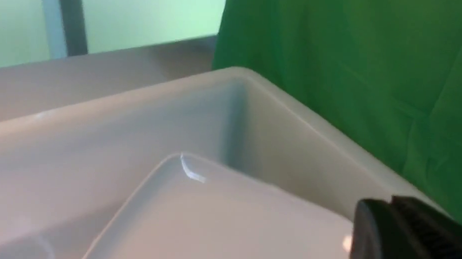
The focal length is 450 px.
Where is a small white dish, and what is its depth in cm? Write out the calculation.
Location: (207, 227)
Opposite edges: (113, 218), (345, 218)
Apparent span = 345 - 113 = 232 px
Actual span ~ 23.7 cm
Depth = focal length * actual span / apparent span = 450 * 23.7 / 232 = 46.0 cm
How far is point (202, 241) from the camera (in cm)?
45.3
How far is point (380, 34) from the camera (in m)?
0.426
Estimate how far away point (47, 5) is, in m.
1.383
